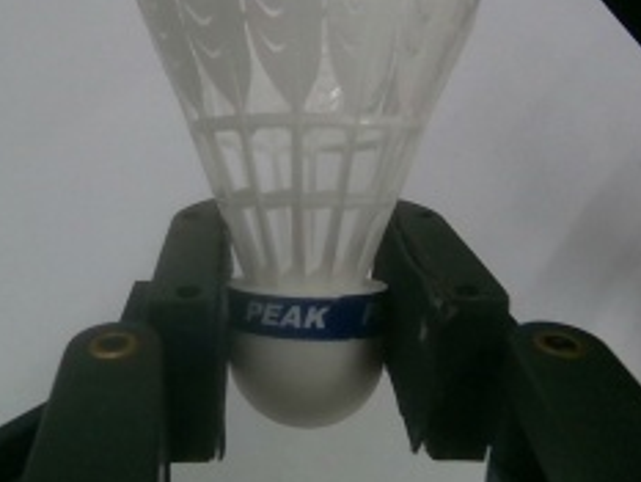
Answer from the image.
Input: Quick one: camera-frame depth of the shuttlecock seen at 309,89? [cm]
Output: 7.5
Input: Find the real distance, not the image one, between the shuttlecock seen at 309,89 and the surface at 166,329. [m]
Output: 0.035
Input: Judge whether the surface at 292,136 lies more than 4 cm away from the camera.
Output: yes
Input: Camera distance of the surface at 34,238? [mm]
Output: 235
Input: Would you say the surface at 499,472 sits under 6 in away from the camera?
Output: yes
